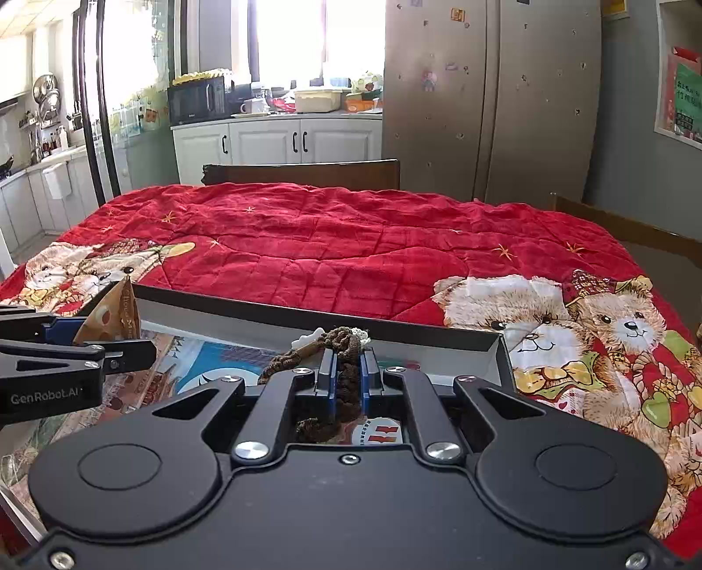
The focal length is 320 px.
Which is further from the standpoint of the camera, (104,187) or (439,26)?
(104,187)

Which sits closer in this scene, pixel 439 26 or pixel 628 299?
pixel 628 299

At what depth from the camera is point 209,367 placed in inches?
8.15

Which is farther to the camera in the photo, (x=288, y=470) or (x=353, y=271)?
(x=353, y=271)

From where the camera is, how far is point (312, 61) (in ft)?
5.879

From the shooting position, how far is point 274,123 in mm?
1613

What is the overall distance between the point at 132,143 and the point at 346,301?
2067mm

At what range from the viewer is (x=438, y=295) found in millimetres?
292

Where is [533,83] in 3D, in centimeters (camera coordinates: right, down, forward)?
(71.2, -74.4, 95.3)

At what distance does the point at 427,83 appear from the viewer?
1.066 m

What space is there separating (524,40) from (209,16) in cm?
202.5

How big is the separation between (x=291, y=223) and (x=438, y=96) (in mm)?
1008

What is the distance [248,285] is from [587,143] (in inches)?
55.48

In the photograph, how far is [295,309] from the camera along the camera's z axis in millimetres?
217

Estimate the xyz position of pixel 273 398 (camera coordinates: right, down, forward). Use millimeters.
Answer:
(-19, 31, 76)

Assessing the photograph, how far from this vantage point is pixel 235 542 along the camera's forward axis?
33 millimetres

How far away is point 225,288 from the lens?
29.9cm

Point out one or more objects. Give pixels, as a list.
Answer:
- braided bracelet (346, 350)
